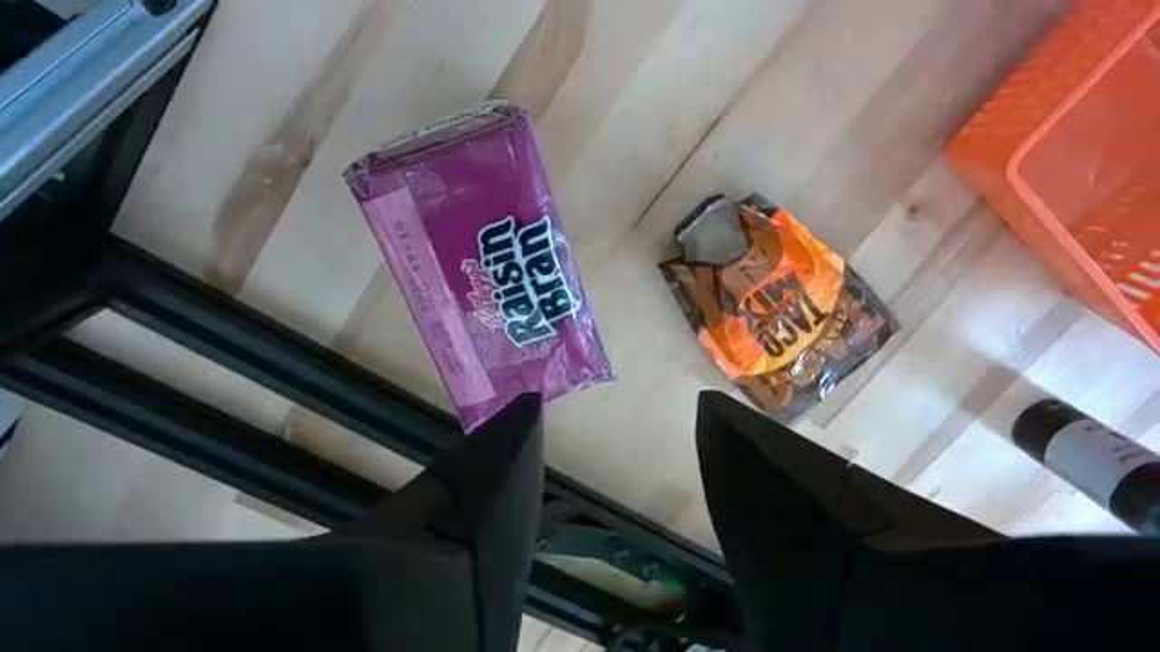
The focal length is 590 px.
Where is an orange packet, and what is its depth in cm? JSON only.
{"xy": [780, 310], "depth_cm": 27.7}
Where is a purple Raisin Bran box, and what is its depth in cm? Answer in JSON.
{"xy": [483, 265], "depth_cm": 13.2}
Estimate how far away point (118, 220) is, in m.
0.237
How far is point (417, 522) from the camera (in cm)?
6.1
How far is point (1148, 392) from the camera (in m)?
0.330
